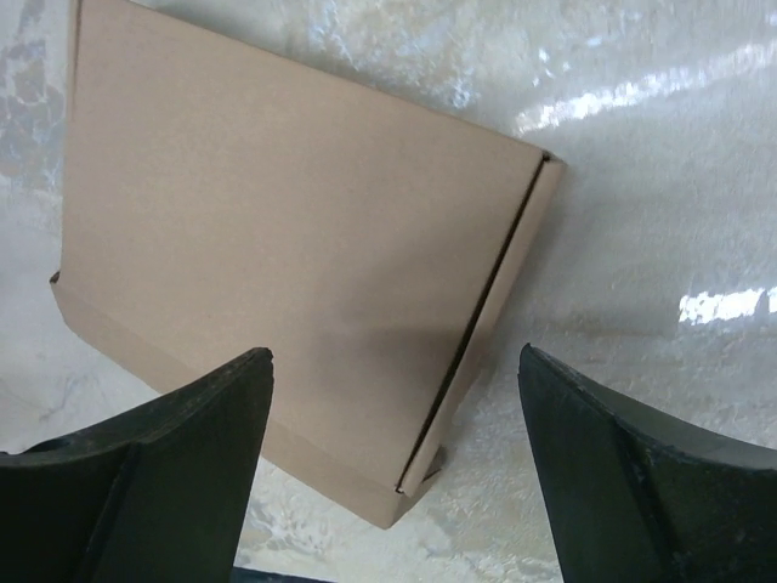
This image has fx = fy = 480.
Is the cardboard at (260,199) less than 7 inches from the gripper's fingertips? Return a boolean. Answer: true
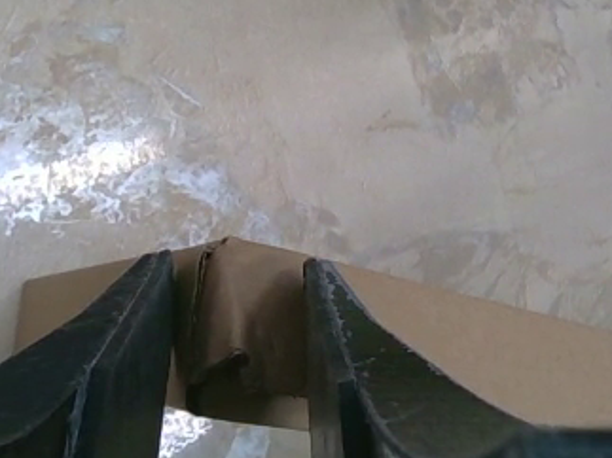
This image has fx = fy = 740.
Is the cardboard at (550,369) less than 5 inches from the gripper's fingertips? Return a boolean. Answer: true
